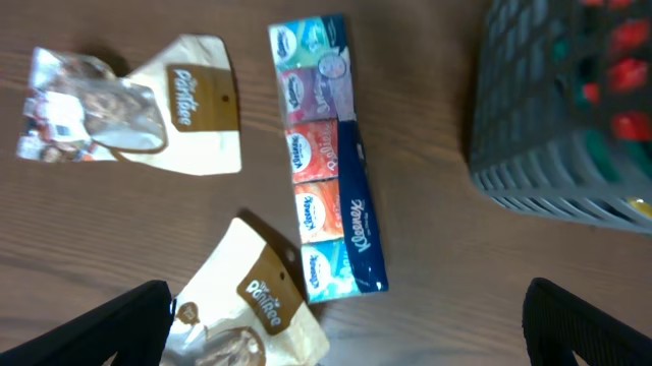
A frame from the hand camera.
1. In the frame, is the beige snack pouch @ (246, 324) right or left of the jaws?
Left.
2. is the gripper right of the long Kleenex tissue pack?
Nope.
3. Is the beige snack pouch located up or down from the long Kleenex tissue pack, as seen in the picture?
Down.
4. moving the gripper 8 inches forward: do the fingertips end up past the beige snack pouch?
Yep.
